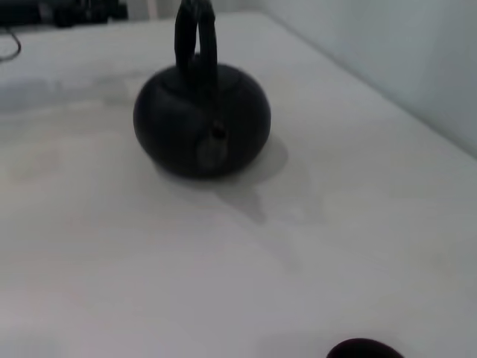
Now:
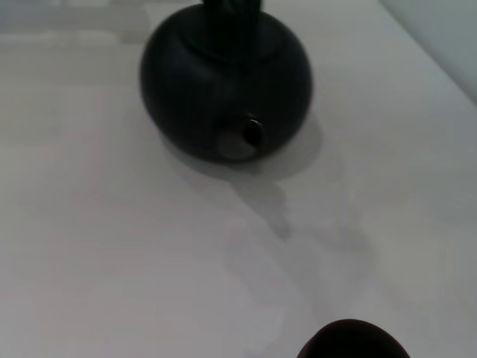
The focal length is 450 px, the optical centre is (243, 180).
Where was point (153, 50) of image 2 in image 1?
[143, 98]
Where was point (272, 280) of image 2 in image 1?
[253, 253]
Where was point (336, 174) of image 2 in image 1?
[300, 177]
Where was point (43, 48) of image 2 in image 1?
[57, 119]
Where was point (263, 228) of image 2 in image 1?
[243, 219]
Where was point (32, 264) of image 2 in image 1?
[62, 262]
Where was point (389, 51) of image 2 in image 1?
[337, 89]
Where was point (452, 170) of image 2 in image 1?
[395, 164]
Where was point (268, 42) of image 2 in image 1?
[227, 78]
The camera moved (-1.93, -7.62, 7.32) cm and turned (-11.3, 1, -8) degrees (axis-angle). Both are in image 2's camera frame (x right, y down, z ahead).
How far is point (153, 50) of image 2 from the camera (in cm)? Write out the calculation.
In image 1: (143, 98)
Lens distortion: small
Without the rotation = (143, 98) rotated by (11.3, -1, 8) degrees = (148, -14)
Disparity in y = -14 - 50 = -64 px
Pixels from centre = -14 - 180 = -194 px
Depth = (focal length * move down - pixels from centre * move ahead) / disparity = (450 * (-7.62) - (-194) * 7.32) / (-64) = (-3429 - (-1420.08)) / (-64) = -2008.92 / (-64) = 31.4 cm
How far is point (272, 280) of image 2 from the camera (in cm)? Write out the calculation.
In image 1: (253, 253)
Lens distortion: small
Without the rotation = (253, 253) rotated by (11.3, -1, 8) degrees = (241, 164)
Disparity in y = 164 - 280 = -116 px
Pixels from centre = 164 - 180 = -16 px
Depth = (focal length * move down - pixels from centre * move ahead) / disparity = (450 * (-7.62) - (-16) * 7.32) / (-116) = (-3429 - (-117.12)) / (-116) = -3311.88 / (-116) = 28.6 cm
